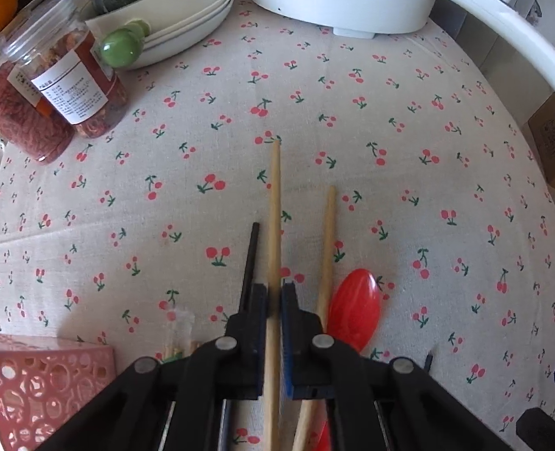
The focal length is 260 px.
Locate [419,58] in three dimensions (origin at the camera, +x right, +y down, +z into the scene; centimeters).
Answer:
(14.2, -16.6, 19.3)

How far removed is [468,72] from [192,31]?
0.282m

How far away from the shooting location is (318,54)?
19.1 centimetres

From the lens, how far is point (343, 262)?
0.141 m

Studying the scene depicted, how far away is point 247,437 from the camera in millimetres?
111

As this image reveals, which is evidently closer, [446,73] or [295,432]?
[295,432]

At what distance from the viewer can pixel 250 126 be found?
0.168 metres

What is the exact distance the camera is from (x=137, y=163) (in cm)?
16.2

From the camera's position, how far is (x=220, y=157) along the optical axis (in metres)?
0.162

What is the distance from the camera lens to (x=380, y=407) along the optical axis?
0.062 metres

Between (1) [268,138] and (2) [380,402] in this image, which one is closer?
(2) [380,402]

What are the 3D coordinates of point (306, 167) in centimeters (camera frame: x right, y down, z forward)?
(1.8, -3.6, 15.9)

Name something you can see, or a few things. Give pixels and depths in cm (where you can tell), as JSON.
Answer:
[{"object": "chopstick", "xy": [273, 231], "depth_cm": 14.0}, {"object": "worktop", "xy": [411, 172], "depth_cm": 15.7}, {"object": "basket", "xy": [29, 388]}]

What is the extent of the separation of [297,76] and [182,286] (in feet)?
0.570

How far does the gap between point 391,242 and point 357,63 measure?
0.516 ft

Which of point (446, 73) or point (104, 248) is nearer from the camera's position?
point (104, 248)

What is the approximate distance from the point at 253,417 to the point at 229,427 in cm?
1.6

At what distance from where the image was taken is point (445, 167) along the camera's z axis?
157 millimetres
